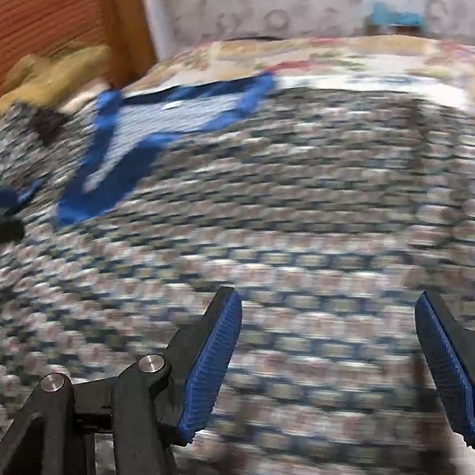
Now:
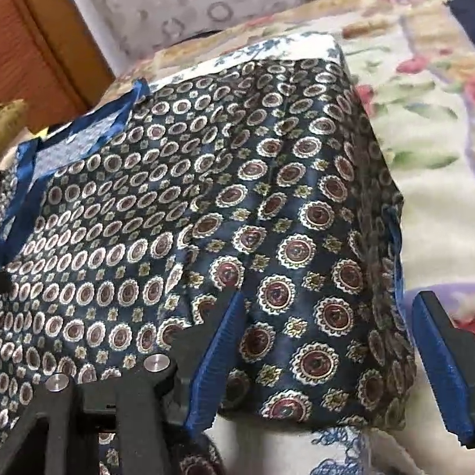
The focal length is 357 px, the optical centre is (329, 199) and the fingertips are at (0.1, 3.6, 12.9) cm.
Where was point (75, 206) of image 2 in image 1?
[199, 177]
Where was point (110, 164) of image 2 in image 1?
[247, 146]
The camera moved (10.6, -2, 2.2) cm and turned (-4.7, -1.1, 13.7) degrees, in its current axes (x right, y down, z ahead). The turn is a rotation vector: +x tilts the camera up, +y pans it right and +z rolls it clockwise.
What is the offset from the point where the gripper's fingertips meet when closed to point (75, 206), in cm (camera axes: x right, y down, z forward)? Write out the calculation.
Match in image 1: (199, 177)
Lens distortion: too large to triangulate
Depth by eye ~ 21.6 cm
Right of the camera ~ -19.0 cm
Down from the camera ~ 0.5 cm
From the fingertips = (right, down, depth) - fingertips = (-19.0, 0.5, 21.6) - (0.1, 3.6, 12.9) = (-19.1, -3.1, 8.7) cm
Between the fingers? no
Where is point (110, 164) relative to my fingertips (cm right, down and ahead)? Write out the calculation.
Match in image 1: (247, 146)
Lens distortion: too large to triangulate
Depth by eye ~ 23.5 cm
Right of the camera ~ -16.9 cm
Down from the camera ~ -2.7 cm
From the fingertips = (right, down, depth) - fingertips = (-16.9, -2.7, 23.5) - (0.1, 3.6, 12.9) = (-17.0, -6.3, 10.6) cm
Between the fingers? no
